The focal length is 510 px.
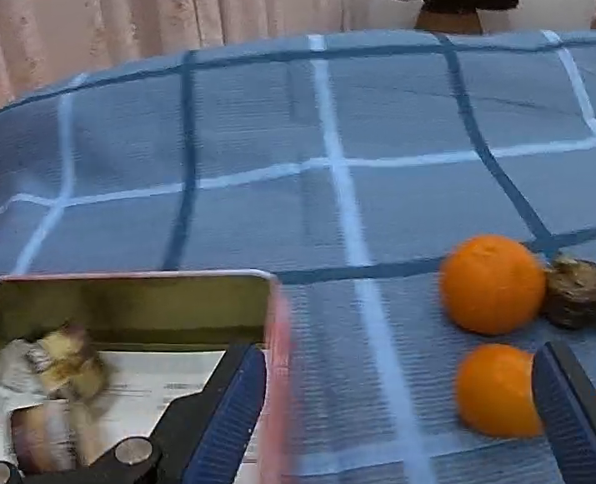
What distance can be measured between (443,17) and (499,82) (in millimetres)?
1799

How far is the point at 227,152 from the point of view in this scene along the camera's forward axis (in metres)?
0.363

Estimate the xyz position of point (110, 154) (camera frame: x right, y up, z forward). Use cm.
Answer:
(-14.5, 6.4, 37.0)

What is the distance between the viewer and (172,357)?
0.229m

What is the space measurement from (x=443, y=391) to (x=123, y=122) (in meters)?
0.302

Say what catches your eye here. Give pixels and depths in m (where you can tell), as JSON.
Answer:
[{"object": "small orange", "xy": [493, 386], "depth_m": 0.166}, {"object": "tin", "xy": [272, 394]}]

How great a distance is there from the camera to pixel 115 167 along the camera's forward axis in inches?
14.50

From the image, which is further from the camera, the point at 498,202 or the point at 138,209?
the point at 138,209

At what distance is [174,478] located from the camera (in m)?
0.075

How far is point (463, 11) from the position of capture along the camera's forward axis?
73.72 inches

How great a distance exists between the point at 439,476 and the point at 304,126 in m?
0.266

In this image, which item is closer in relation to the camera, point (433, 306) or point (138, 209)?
point (433, 306)

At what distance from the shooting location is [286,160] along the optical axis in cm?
35.1

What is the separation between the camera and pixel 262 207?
320mm

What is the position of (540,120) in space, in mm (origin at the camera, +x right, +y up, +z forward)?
(186, 95, 358)

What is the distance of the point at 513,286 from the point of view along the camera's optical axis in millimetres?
202

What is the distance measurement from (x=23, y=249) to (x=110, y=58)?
3.507 ft

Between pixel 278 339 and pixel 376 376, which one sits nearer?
pixel 278 339
